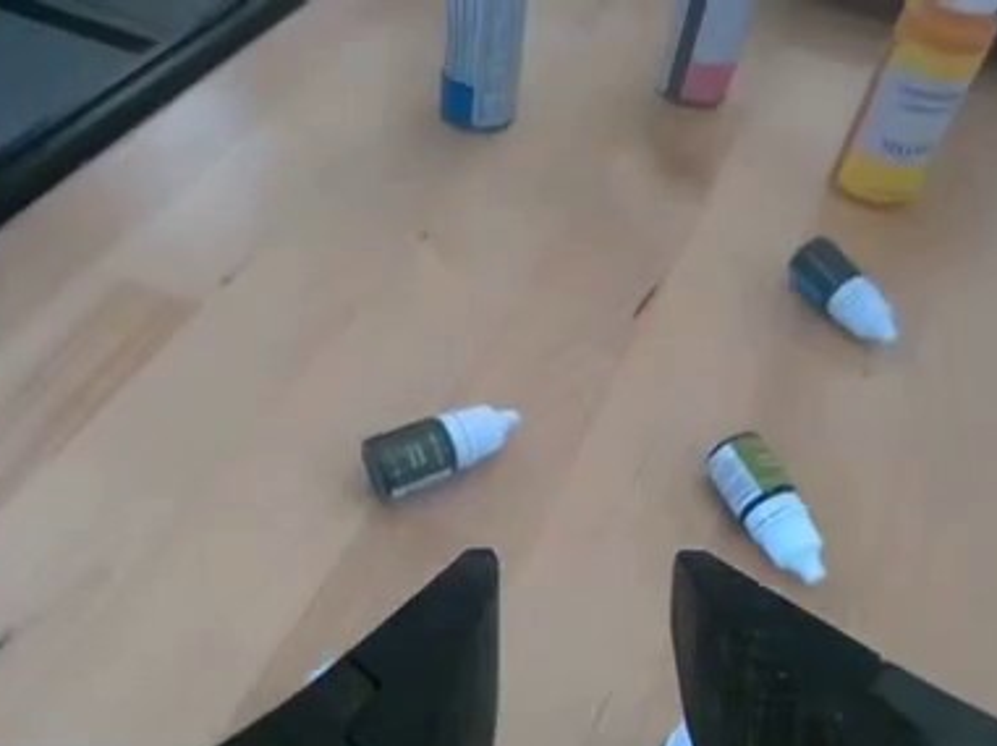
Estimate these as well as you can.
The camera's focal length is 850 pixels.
Question: If the picture were rotated 90 degrees clockwise, would the orange bottle @ (x=940, y=82) appear above or below the blue-bodied vial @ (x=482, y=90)?
Answer: below

Question: Suppose something hits the orange bottle @ (x=940, y=82) on the side opposite the blue-bodied vial. Does the orange bottle @ (x=940, y=82) move right or left in the image?
Answer: left

Question: Treating the image as a 2D array with row 0 at the bottom, is the blue-bodied vial in a higher-numbered row than the small white-capped bottle @ (x=430, y=448)?
Answer: yes

Question: If a function returns true when its first argument is farther from the camera, does `check(the blue-bodied vial, the small white-capped bottle @ (x=430, y=448))` return true?
Answer: yes

Question: Reading the image from its top edge downward, does the blue-bodied vial come after the small white-capped bottle @ (x=430, y=448)?
Answer: no

